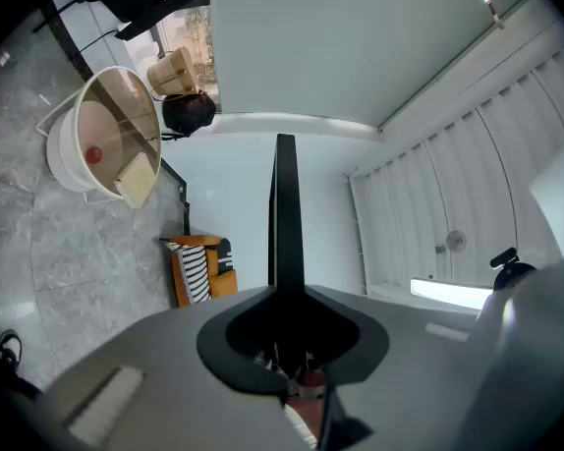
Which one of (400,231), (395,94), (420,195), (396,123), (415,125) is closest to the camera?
(395,94)

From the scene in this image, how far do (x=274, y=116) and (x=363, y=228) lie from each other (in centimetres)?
209.9

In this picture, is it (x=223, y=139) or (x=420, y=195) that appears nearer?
(x=223, y=139)

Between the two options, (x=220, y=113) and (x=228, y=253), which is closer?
(x=220, y=113)

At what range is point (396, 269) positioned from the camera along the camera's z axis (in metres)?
1.85

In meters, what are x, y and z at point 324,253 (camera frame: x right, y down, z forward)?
(0.650, 0.428, 2.201)

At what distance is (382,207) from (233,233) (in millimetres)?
2260

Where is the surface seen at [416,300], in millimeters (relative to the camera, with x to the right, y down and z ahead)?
(1690, 1002, 1379)

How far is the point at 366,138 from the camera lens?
4.455ft

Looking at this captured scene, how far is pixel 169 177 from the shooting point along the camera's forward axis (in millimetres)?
1551

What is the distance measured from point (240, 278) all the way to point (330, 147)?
6.681 feet

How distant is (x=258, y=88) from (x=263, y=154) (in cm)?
69.5

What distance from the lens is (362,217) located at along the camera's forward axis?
7.496ft

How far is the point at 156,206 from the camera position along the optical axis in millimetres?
1294

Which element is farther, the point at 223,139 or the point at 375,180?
the point at 375,180

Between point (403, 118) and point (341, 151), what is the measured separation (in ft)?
2.71

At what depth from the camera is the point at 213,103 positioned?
0.84 meters

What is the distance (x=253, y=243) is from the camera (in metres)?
2.06

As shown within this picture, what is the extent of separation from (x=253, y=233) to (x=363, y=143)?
1824mm

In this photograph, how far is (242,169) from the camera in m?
1.79

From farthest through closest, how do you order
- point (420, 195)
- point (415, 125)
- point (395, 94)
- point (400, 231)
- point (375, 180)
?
point (375, 180) > point (400, 231) > point (420, 195) > point (415, 125) > point (395, 94)

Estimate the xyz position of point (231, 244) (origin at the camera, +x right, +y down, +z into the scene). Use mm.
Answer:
(-701, 262, 2015)

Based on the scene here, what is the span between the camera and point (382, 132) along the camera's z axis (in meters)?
1.40
